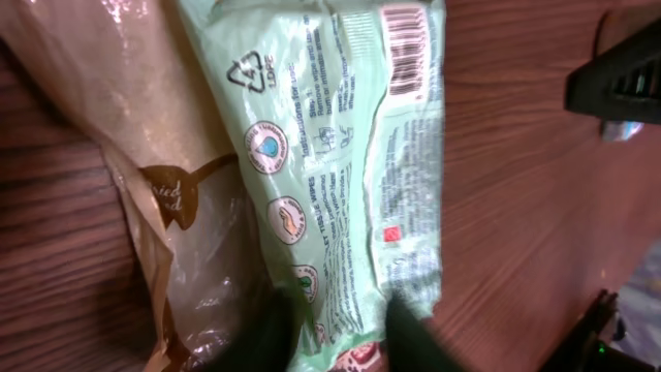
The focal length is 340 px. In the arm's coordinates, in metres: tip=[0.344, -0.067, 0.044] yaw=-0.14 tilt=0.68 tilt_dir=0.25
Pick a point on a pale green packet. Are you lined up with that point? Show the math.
Pale green packet: pixel (322, 66)
Where the gripper would land if lowered vertically: (248, 244)
Error right in the image ≈ -0.002 m
Error up in the image ≈ 0.064 m
Image right, in the arm's axes = (cos(yaw), sin(yaw)) = (cos(-0.14), sin(-0.14)) = (0.990, -0.140)
Image up, in the arm's axes = (-sin(yaw), cos(yaw)) = (0.140, 0.990)
Move = error right · image right + error up · image up = -0.002 · (0.990, -0.140) + 0.064 · (0.140, 0.990) = (0.007, 0.064) m
Target = tip + move = (0.344, -0.067) + (0.007, 0.064) = (0.351, -0.003) m
Distance to move = √(0.007² + 0.064²) = 0.064 m
Lined up (within 0.02 m)? 0.064 ≥ 0.02, so no
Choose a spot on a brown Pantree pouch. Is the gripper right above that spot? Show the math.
Brown Pantree pouch: pixel (104, 53)
Where the gripper would land if lowered vertically: (248, 244)
Error right in the image ≈ -0.044 m
Error up in the image ≈ 0.068 m
Image right, in the arm's axes = (cos(yaw), sin(yaw)) = (cos(-0.14), sin(-0.14)) = (0.990, -0.140)
Image up, in the arm's axes = (-sin(yaw), cos(yaw)) = (0.140, 0.990)
Move = error right · image right + error up · image up = -0.044 · (0.990, -0.140) + 0.068 · (0.140, 0.990) = (-0.034, 0.073) m
Target = tip + move = (0.344, -0.067) + (-0.034, 0.073) = (0.310, 0.006) m
Distance to move = √((-0.034)² + 0.073²) = 0.081 m
Lined up (within 0.02 m)? 0.081 ≥ 0.02, so no
